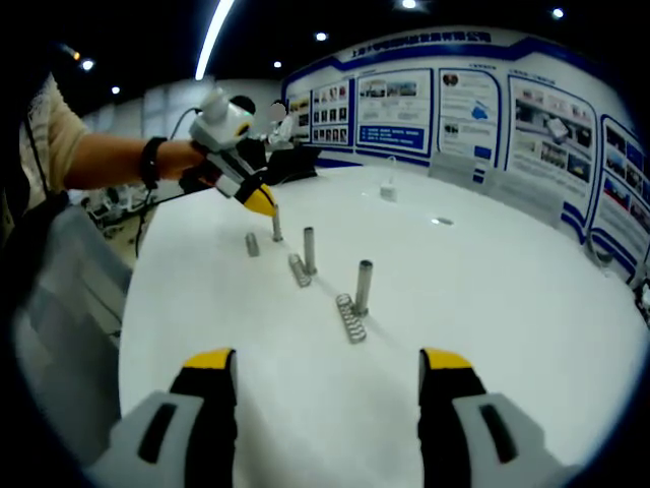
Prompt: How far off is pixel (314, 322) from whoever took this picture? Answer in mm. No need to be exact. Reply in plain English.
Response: Roughly 191mm from the viewpoint.

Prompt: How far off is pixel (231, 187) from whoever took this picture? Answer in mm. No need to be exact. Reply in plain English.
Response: Roughly 247mm from the viewpoint.

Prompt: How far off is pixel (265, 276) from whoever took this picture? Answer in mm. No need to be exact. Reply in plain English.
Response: Roughly 250mm from the viewpoint.

